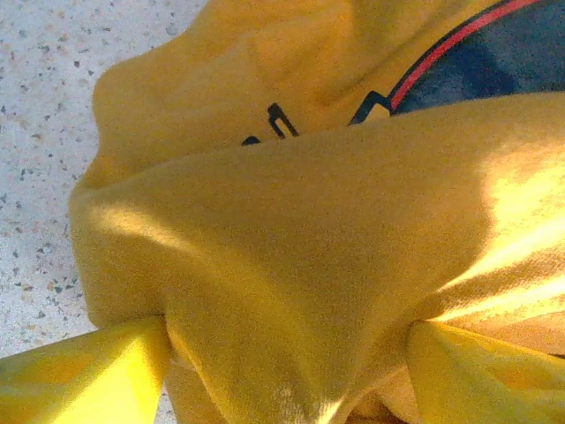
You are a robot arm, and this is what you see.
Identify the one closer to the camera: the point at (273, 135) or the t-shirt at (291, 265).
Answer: the t-shirt at (291, 265)
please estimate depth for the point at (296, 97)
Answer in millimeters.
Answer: 124 millimeters
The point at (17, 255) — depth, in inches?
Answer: 5.0 inches
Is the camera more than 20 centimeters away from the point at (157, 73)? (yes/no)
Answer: no
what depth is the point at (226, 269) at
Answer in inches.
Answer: 3.6 inches
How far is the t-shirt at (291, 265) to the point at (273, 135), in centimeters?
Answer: 5.1 centimeters
